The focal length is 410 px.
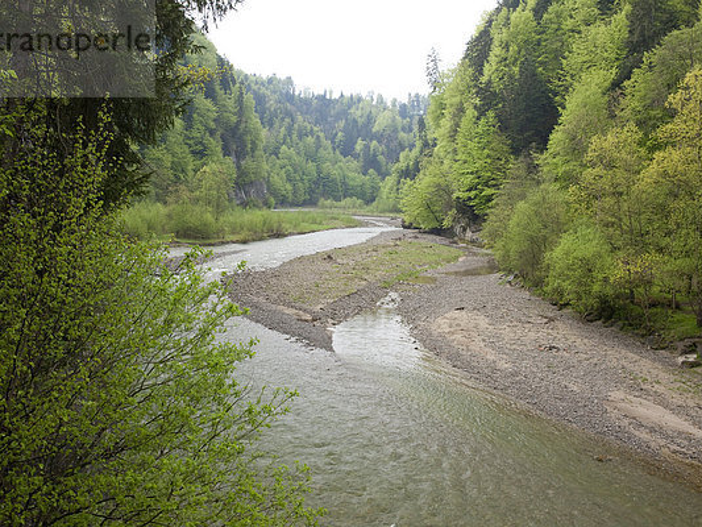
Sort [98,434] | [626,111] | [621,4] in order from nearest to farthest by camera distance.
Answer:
[98,434] < [626,111] < [621,4]

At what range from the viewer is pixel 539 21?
53.3 metres

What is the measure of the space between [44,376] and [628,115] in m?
33.7

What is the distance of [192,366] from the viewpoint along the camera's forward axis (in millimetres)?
5018

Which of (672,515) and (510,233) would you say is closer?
(672,515)

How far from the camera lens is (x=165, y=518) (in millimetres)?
4115

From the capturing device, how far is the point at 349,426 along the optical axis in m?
11.8

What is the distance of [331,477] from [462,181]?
52.8 meters

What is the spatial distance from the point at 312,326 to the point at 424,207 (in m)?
51.8

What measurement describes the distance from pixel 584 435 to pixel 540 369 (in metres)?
4.45

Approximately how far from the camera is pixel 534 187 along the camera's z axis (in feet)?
113

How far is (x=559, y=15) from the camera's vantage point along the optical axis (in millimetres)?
51784

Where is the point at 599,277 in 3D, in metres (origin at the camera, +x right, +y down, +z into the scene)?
(12.01, 0.68, 19.53)

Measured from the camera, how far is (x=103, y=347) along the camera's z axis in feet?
14.6

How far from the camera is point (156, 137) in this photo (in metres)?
10.3

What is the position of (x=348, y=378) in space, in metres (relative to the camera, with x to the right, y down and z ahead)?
(-0.10, 4.30, 15.10)

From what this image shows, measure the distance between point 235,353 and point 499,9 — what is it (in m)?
78.2

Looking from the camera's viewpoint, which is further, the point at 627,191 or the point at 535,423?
the point at 627,191

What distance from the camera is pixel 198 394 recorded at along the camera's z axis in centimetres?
504

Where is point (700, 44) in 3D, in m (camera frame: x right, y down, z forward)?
(22.93, -14.40, 26.58)

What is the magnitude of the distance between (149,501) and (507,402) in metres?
12.4

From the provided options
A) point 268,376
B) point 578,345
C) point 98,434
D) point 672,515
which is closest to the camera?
point 98,434

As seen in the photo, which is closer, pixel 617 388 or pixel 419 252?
pixel 617 388
